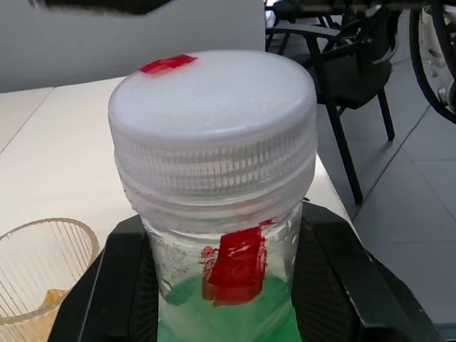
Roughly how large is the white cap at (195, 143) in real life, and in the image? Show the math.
True span ≈ 3.4 cm
Edge pixels: (114, 155), (315, 127)
Apparent span = √((315 - 114)² + (155 - 127)²) = 203 px
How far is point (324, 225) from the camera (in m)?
0.073
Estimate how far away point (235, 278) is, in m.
0.070
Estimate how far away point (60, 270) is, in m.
0.234
